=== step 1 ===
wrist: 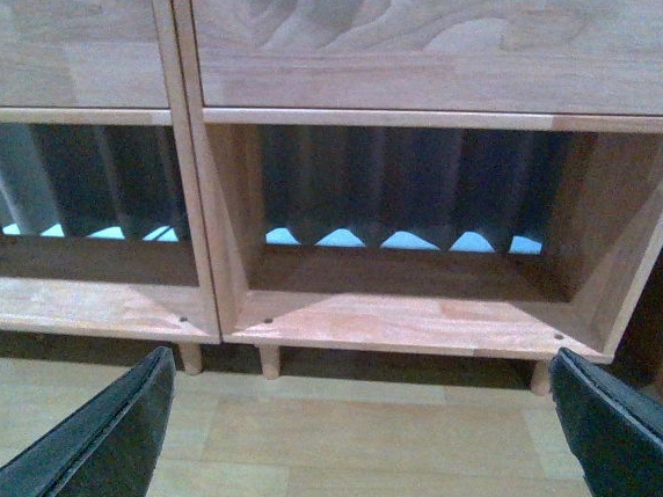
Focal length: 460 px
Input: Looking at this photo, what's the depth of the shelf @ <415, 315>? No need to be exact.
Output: 779 mm
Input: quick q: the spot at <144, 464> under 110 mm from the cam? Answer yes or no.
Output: Yes
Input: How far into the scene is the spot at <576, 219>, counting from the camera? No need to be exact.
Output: 776 mm
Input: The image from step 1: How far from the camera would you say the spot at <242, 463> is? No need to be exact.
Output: 673 mm
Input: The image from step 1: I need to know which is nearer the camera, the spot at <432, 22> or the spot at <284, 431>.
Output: The spot at <432, 22>
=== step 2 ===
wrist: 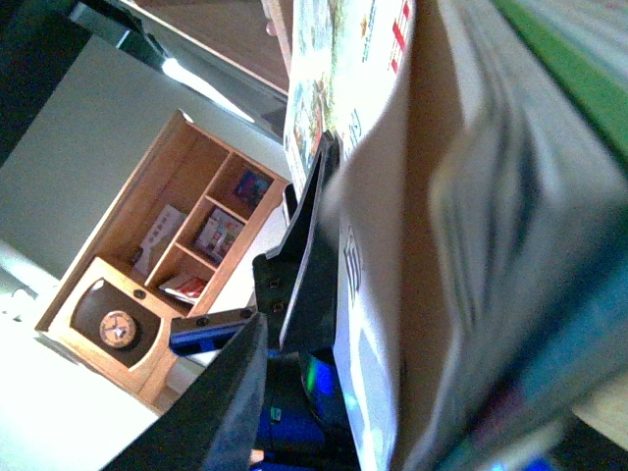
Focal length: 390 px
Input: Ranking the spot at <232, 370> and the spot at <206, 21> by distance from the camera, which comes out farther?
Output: The spot at <206, 21>
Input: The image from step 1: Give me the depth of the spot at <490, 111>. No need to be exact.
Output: 507 mm
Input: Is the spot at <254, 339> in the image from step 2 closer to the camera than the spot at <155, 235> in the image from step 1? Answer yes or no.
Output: Yes
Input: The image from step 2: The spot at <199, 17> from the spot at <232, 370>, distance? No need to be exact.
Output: 716 mm
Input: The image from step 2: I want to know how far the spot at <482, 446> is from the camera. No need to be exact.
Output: 74 mm
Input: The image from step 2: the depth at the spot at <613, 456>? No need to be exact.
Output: 62 mm
